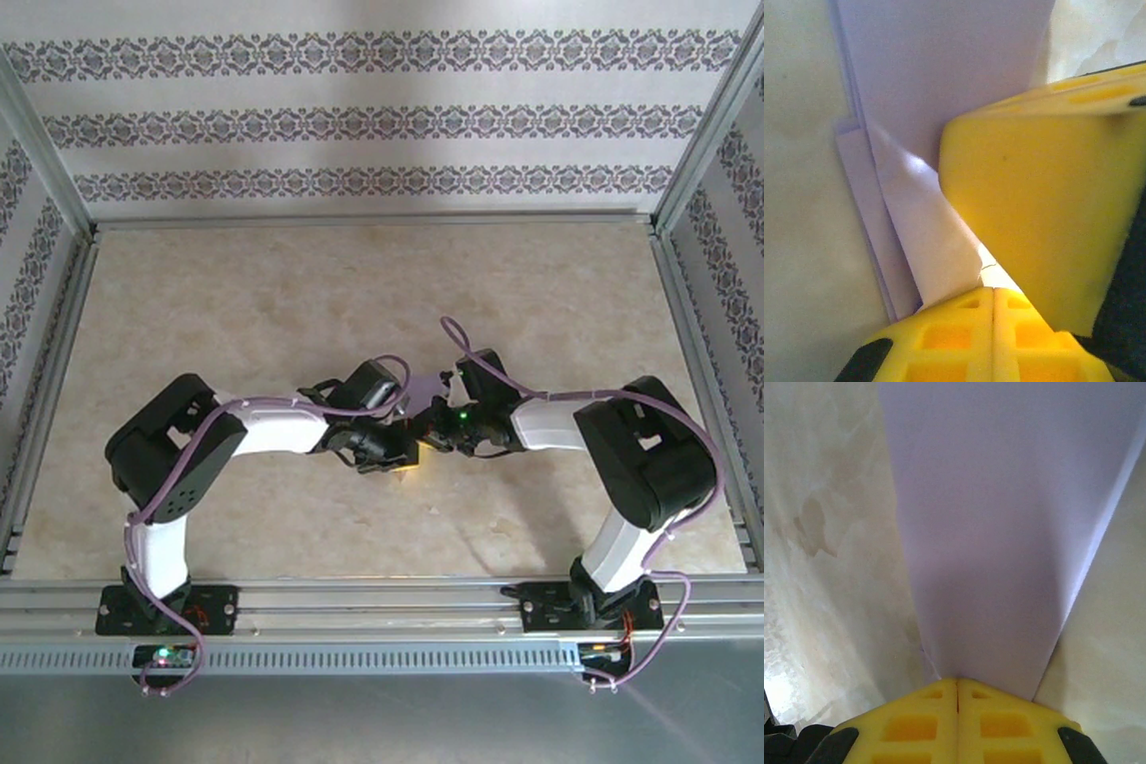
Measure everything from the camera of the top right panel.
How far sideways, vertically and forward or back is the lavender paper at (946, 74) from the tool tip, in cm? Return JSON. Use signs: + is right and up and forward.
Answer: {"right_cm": -0.9, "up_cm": 6.4, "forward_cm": -0.4}
